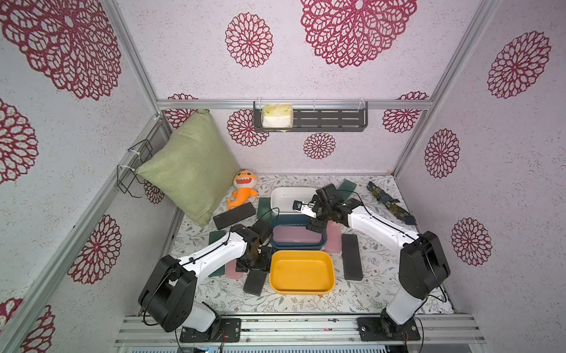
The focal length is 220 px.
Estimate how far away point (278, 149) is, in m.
1.17
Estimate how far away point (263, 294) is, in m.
0.84
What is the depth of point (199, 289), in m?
0.85
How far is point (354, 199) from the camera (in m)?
0.67
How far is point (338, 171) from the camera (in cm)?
127.6
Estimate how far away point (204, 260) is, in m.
0.49
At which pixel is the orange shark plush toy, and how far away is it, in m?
(244, 180), 1.100 m
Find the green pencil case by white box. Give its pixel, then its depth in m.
(264, 211), 1.064 m
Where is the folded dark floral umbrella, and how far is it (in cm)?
(379, 193), 110.5 cm
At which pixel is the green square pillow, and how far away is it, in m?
(192, 164), 0.593 m
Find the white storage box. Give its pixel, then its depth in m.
(282, 197), 1.126 m
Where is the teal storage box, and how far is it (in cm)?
(286, 228), 102.4 cm
